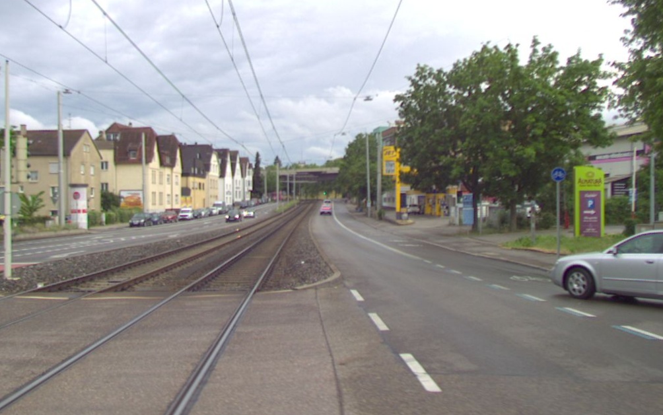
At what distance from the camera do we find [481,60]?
43999 millimetres

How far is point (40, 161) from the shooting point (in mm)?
73457

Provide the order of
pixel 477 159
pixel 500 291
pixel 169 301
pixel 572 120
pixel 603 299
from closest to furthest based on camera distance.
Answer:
1. pixel 169 301
2. pixel 603 299
3. pixel 500 291
4. pixel 572 120
5. pixel 477 159

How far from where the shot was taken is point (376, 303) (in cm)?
1087

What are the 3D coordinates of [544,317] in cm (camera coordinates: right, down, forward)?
(306, 155, 984)

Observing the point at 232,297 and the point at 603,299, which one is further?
the point at 603,299

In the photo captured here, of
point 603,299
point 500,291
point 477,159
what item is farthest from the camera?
point 477,159

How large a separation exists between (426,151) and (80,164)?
49205 millimetres

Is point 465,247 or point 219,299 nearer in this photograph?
point 219,299

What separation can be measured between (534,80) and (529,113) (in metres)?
1.84

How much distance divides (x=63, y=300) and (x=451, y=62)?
37419mm

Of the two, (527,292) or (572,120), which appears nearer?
(527,292)

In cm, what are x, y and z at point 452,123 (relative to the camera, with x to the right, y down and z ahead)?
(823, -557, 4611)

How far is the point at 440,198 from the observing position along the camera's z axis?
79.6m

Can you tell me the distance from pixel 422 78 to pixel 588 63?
10342 millimetres

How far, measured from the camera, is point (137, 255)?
83.0ft

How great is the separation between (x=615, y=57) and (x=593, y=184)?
17365 millimetres

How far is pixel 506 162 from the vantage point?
39.7 meters

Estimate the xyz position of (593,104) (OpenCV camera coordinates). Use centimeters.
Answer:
(1526, -590, 4009)

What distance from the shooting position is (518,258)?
77.1 feet

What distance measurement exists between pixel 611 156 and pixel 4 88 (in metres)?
79.6

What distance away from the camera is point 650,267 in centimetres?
1220

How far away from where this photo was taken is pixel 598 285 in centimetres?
1280
